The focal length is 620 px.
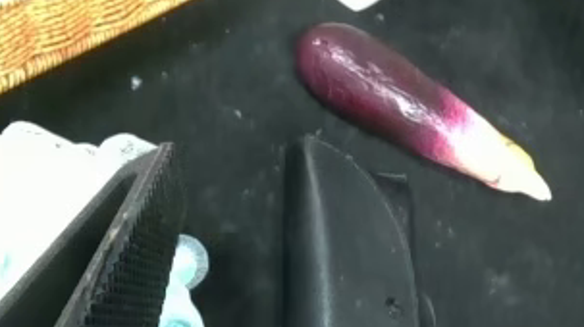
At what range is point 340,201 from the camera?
30.4 centimetres

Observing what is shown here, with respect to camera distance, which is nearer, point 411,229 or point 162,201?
point 162,201

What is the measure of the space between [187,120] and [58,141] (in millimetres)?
99

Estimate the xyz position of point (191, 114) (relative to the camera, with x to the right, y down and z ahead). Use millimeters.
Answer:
(-53, -27, 349)

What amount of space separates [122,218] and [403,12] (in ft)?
1.115

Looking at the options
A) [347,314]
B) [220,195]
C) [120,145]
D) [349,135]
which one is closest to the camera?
[120,145]

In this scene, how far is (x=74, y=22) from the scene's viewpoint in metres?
0.328

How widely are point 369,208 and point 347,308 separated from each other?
0.176 feet

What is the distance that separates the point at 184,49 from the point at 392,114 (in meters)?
0.124

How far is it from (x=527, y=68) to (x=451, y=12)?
0.063 metres

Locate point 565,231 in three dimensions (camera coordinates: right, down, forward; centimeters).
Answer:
(16.5, 4.1, 35.9)

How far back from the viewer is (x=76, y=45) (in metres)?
0.344

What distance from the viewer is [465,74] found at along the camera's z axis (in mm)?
394

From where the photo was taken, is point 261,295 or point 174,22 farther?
point 174,22

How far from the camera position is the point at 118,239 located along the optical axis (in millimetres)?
95

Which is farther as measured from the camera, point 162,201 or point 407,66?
point 407,66

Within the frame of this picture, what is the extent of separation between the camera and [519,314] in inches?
13.03

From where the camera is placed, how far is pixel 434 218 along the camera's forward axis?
0.347 m

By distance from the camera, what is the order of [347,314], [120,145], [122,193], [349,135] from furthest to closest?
[349,135]
[347,314]
[120,145]
[122,193]

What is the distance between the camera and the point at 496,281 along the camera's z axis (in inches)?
13.28

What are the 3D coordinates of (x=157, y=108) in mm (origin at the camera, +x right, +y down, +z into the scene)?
(-71, -29, 347)

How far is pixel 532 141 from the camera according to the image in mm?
382

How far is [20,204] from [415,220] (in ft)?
0.660
